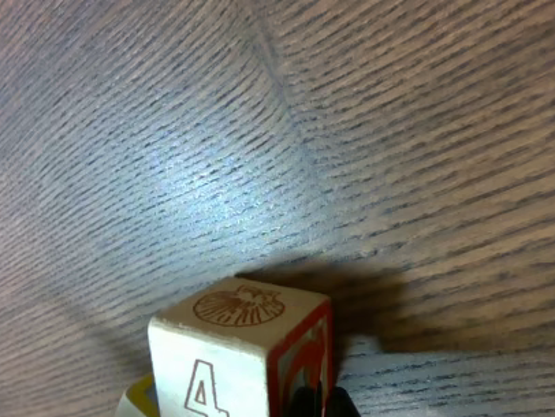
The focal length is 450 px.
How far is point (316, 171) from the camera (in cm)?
9.9
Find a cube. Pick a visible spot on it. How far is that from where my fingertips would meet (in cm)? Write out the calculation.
Where the fingertips would meet: pixel (321, 407), depth: about 9.5 cm
Cube: pixel (242, 337), depth: about 8.7 cm
Forward = object depth - fingertip depth = 8.7 - 9.5 = -0.8 cm
Right of the fingertips: about -1.5 cm
Down from the fingertips: about -1.7 cm
Distance = sqrt(forward^2 + right^2 + down^2) = sqrt((-0.8)^2 + (-1.5)^2 + (-1.7)^2) = 2.4 cm
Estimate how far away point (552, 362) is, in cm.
8.8
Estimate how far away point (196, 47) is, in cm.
10.4
